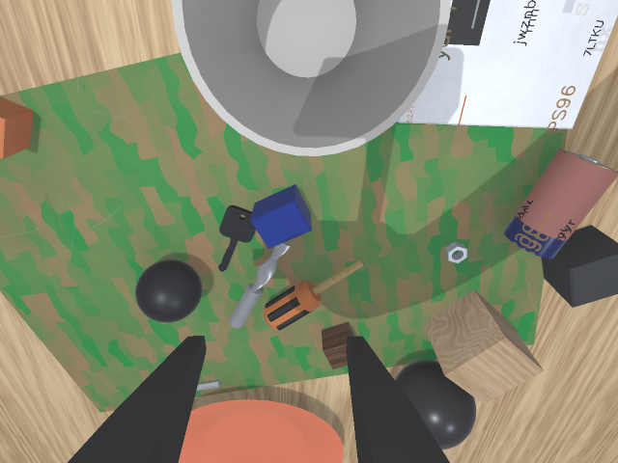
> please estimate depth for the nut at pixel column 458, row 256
~25.9 centimetres
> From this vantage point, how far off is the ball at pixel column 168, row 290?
~22.5 centimetres
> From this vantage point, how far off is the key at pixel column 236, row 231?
~24.4 centimetres
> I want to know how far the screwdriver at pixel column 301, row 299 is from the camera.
~25.3 centimetres
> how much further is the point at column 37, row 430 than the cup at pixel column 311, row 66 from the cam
~16.5 centimetres
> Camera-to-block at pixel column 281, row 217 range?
~21.3 centimetres
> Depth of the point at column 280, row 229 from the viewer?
~21.7 centimetres
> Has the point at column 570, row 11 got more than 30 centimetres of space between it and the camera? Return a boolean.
false
